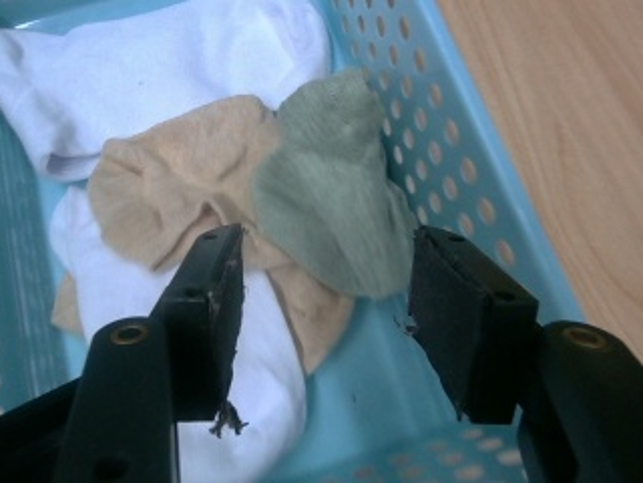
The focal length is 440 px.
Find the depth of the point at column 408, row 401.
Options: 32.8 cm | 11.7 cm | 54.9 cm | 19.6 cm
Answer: 19.6 cm
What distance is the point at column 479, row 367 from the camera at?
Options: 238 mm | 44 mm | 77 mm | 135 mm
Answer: 77 mm
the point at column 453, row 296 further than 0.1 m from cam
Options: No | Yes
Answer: No
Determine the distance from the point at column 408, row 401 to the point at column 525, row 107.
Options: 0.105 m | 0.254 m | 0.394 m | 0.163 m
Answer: 0.163 m
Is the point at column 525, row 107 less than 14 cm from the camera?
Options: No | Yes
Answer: No
